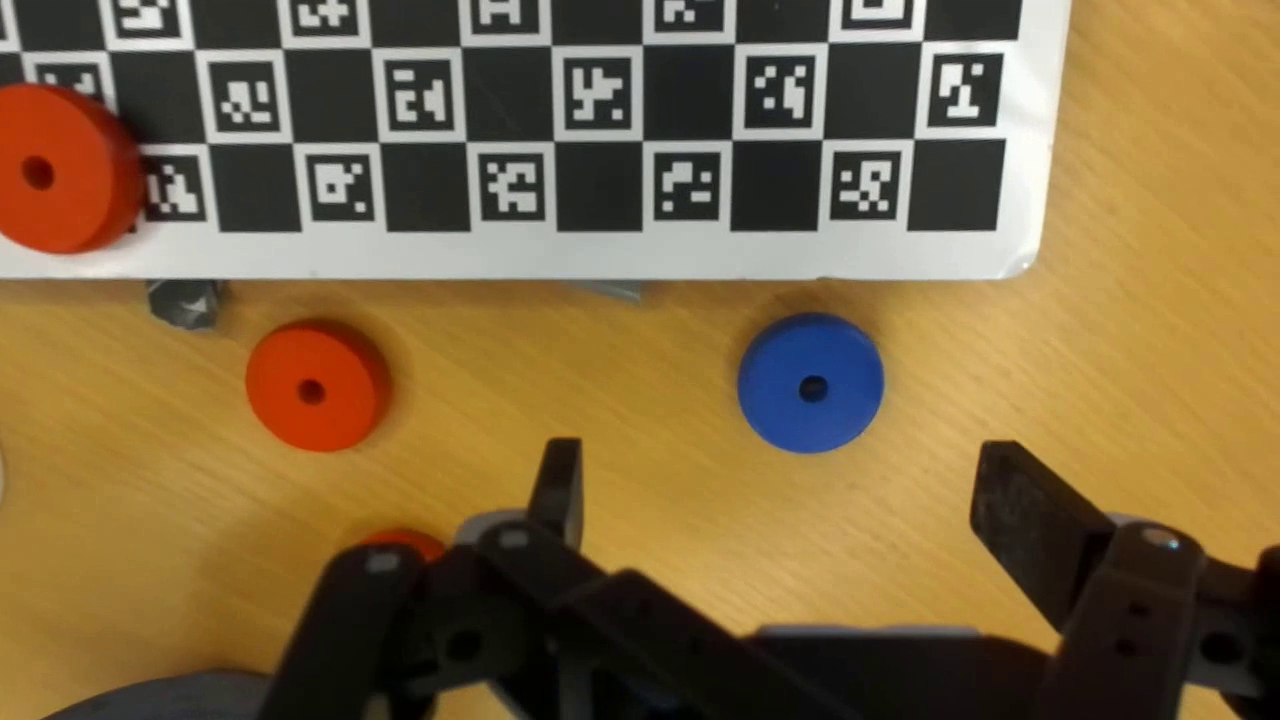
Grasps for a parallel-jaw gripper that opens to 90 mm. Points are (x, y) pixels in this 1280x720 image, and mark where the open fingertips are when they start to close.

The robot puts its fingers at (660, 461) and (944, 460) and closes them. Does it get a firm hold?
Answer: No

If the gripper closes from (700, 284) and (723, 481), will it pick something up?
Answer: No

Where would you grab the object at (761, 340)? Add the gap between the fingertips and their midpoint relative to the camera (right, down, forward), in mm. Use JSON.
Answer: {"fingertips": [[708, 428], [911, 327]], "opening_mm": 60, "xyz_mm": [44, 4, 198]}

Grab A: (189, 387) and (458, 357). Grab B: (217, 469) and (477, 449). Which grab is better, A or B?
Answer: A

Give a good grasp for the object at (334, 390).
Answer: [[204, 368], [446, 398]]

